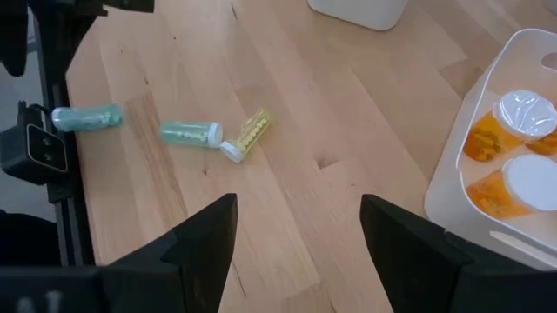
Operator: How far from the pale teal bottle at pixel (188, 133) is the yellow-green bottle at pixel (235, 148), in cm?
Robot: Estimated: 5.5 centimetres.
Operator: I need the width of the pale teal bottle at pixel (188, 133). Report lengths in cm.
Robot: It's about 2.3 centimetres across.
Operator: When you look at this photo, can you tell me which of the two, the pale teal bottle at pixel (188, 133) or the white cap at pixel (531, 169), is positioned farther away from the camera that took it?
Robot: The pale teal bottle, it's more distant.
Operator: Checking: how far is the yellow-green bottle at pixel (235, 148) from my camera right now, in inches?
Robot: Around 11.1 inches.
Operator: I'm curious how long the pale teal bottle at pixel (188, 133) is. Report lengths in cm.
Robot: It's 6.6 centimetres long.
